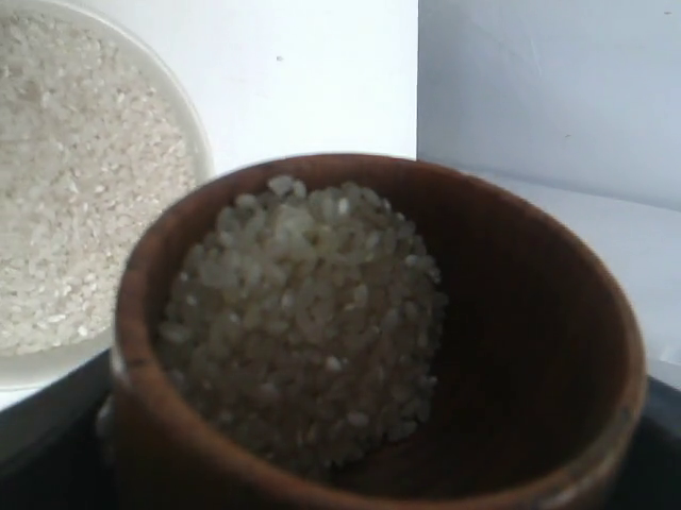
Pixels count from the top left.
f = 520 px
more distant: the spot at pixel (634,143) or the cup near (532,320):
spot at pixel (634,143)
